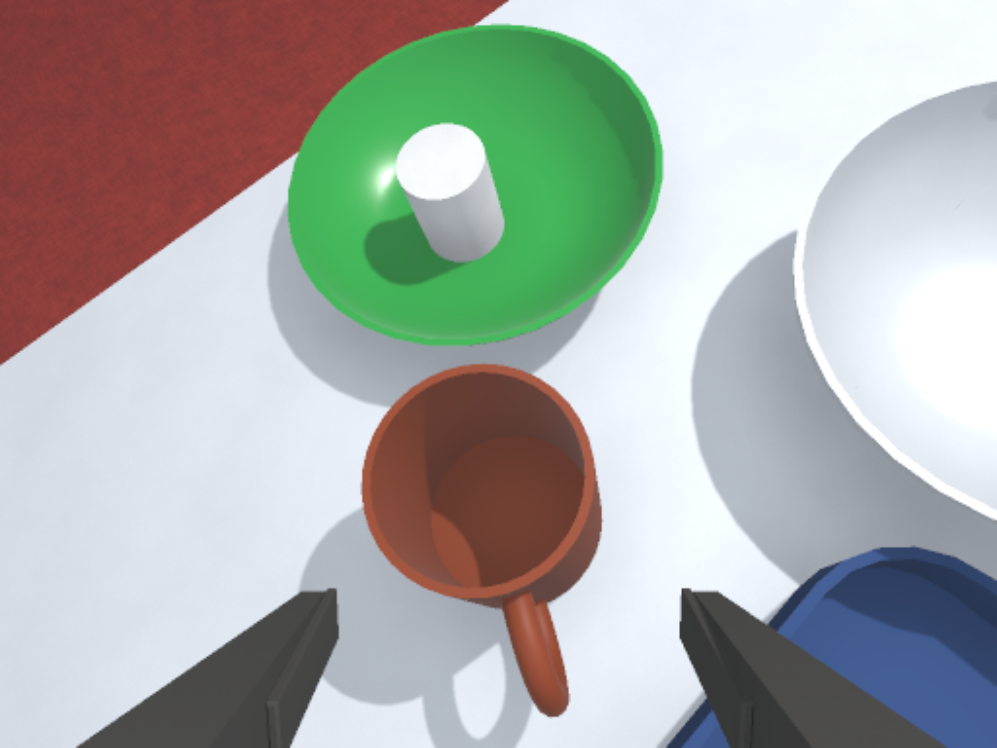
1. Does the end effector need a leftward or rightward shift to align with the bowl at (544, 168)?
right
2. Does the end effector need a leftward or rightward shift to align with the cylinder?
left
3. Does the end effector need a leftward or rightward shift to align with pixel (756, 441)?
right
4. Does the end effector need a leftward or rightward shift to align with pixel (657, 106)?
right
